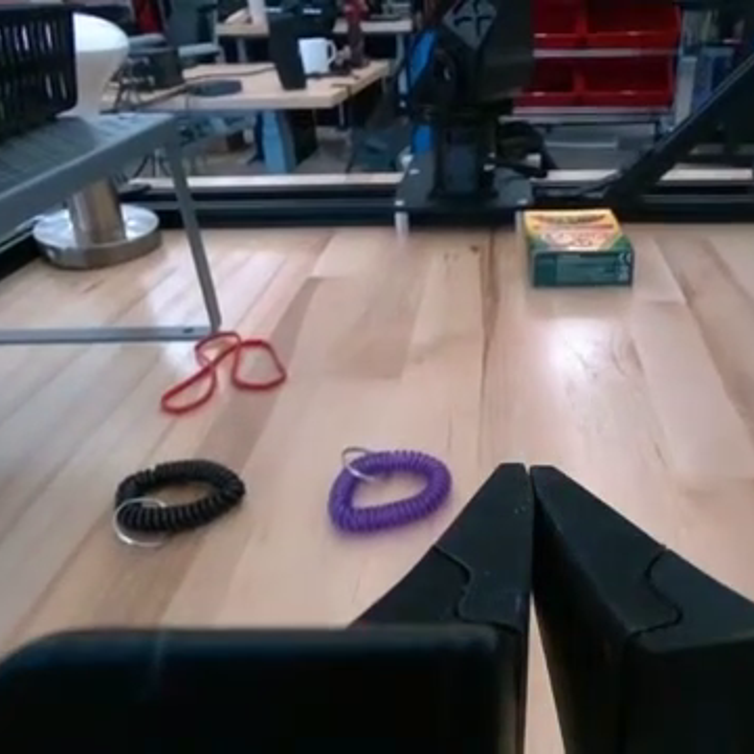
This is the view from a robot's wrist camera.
1. How long do you think the black coil at pixel (149, 520) is? Roughly is fine.
54 mm, roughly.
2. Teleop here, how wide is the purple coil at pixel (390, 461) so I can set the jaws? Roughly is fine.
Maybe 52 mm.
3. Estimate how far from the lens the purple coil at pixel (390, 461) is. Roughly is fine.
Around 318 mm.
